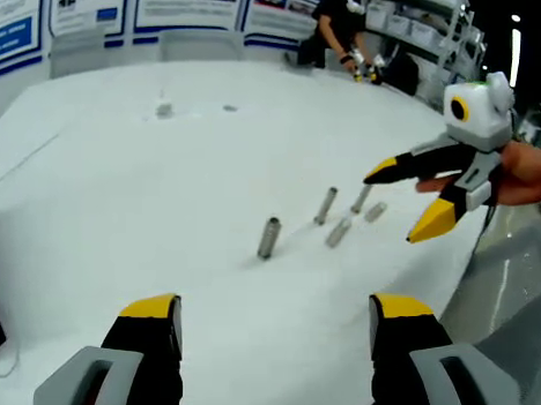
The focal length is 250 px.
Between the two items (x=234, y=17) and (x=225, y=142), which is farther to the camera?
(x=234, y=17)

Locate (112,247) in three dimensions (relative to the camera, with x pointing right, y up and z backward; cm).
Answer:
(-17.9, -5.5, -23.5)

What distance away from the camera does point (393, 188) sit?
0.446m

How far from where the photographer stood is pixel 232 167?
39.1 centimetres

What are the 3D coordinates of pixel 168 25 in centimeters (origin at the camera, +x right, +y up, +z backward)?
(-87.1, 146.6, -153.0)

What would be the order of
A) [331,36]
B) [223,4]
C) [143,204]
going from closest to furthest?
[143,204], [331,36], [223,4]

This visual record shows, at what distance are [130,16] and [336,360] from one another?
7.481ft

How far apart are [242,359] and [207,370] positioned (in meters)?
0.033

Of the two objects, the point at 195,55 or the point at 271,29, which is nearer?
the point at 195,55

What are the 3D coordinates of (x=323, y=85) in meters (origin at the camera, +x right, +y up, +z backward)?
(0.232, 0.507, -0.968)

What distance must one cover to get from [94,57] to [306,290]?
6.505 ft

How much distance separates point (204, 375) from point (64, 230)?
0.237 metres

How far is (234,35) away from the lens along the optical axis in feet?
3.199

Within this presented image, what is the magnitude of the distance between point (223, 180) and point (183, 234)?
0.384ft

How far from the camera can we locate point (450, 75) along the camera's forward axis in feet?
7.192

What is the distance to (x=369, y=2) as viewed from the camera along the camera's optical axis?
2112 mm

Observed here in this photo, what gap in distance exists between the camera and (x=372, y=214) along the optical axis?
1.184ft

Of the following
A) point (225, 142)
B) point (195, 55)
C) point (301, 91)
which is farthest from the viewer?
point (195, 55)

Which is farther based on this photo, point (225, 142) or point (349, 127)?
point (349, 127)

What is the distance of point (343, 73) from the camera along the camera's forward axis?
4.754 ft

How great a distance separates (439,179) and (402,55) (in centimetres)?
248.7

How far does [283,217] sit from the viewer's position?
33.1 centimetres

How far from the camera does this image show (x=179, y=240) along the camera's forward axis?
268mm
